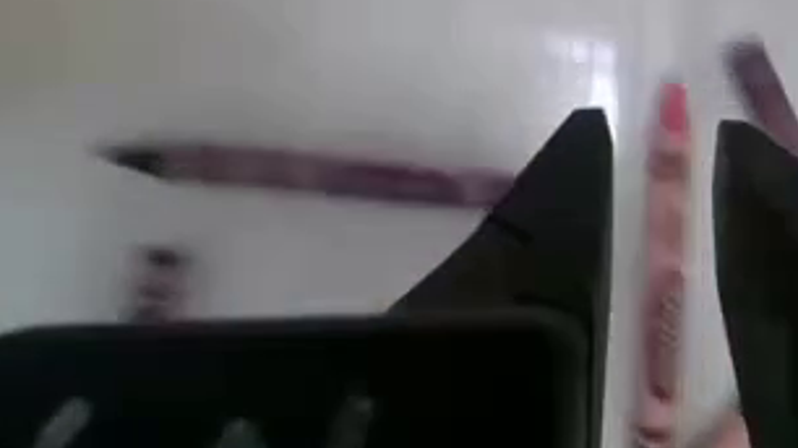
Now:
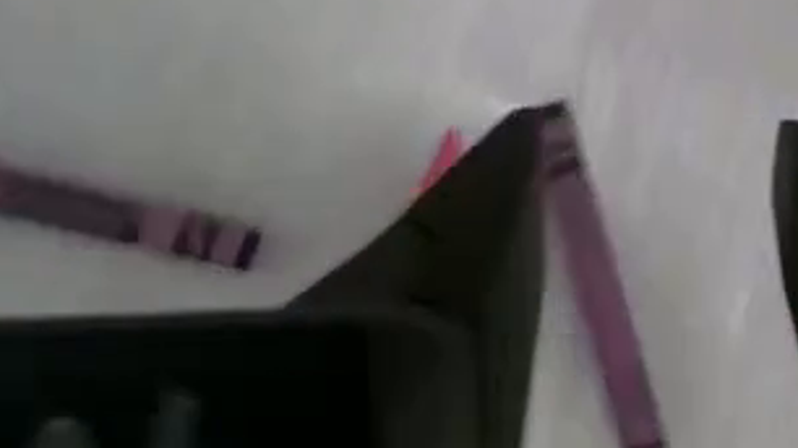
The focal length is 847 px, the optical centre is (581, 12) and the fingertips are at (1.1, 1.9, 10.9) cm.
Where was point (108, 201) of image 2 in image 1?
[427, 174]
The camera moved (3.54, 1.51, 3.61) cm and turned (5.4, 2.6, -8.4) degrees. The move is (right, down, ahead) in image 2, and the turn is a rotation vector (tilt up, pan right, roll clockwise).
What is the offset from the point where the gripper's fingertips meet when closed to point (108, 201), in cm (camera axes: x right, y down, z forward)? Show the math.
Match in image 1: (427, 174)
Lens distortion: small
Without the rotation = (427, 174) rotated by (-5.4, -2.6, 8.4) degrees = (354, 232)
Disparity in x = 354 - 108 = 246 px
Pixels from centre = 354 - 581 = -227 px
Depth = (focal length × move right - pixels from centre × move ahead) / disparity = (847 × 3.54 - (-227) × 3.61) / 246 = (2998.38 - (-819.47)) / 246 = 3817.85 / 246 = 15.5 cm
Right of the camera = (x - centre x) × depth / focal length = (108 - 581) × 15.5 / 847 = -8.7 cm
Down from the camera = (y - centre y) × depth / focal length = (201 - 12) × 15.5 / 847 = 3.5 cm
Offset = (right, down, depth) - fingertips = (-8.7, 3.5, 15.5) - (1.1, 1.9, 10.9) = (-9.8, 1.6, 4.6) cm
Between the fingers? no
